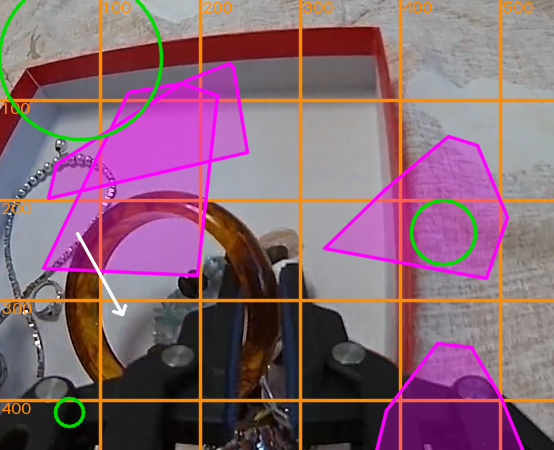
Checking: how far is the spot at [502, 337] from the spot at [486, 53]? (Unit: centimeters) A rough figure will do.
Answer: 15 cm.
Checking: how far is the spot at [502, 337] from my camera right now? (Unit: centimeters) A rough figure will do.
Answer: 12 cm.
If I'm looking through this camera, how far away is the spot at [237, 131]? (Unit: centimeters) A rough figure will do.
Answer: 20 cm.
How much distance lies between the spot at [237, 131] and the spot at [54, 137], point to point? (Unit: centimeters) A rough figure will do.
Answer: 12 cm.
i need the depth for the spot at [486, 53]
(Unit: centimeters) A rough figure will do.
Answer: 19 cm.
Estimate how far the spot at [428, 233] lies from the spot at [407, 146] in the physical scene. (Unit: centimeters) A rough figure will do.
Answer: 4 cm.
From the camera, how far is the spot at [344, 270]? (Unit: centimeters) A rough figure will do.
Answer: 16 cm.
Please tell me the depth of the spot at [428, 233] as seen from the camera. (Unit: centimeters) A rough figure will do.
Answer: 15 cm.
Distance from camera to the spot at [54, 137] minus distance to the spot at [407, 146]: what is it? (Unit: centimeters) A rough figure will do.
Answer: 5 cm.
